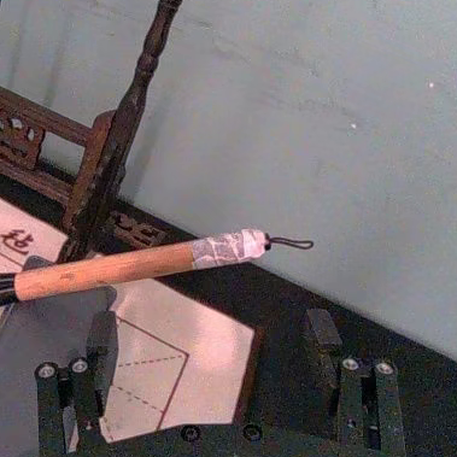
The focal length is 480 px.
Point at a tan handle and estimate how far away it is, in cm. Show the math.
Pixel: (232, 247)
Edge pixels: (15, 288), (267, 241)
Span in the image = √((267 − 15)² + (288 − 241)²) = 256 px
Actual span ≈ 11.5 cm
Distance = focal length × actual span ÷ span in the image = 480 × 11.5 ÷ 256 = 21.6 cm
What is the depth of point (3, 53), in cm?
45.3
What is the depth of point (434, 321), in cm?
42.5
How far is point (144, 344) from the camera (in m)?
0.311
